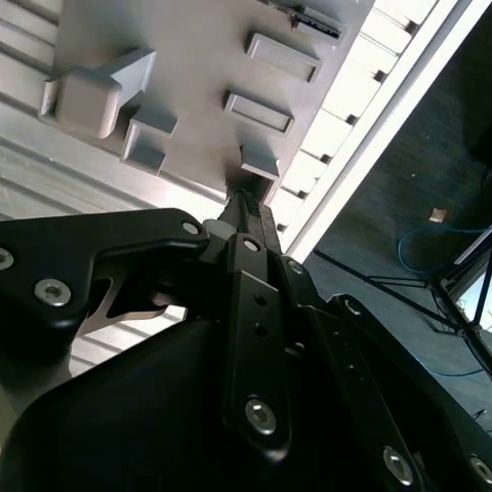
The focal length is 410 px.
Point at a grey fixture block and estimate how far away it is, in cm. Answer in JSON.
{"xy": [265, 50], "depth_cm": 30.7}
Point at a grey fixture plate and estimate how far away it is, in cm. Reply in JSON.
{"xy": [200, 38], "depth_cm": 31.3}
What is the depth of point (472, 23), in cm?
30.7
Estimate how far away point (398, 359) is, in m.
0.10
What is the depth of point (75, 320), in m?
0.07
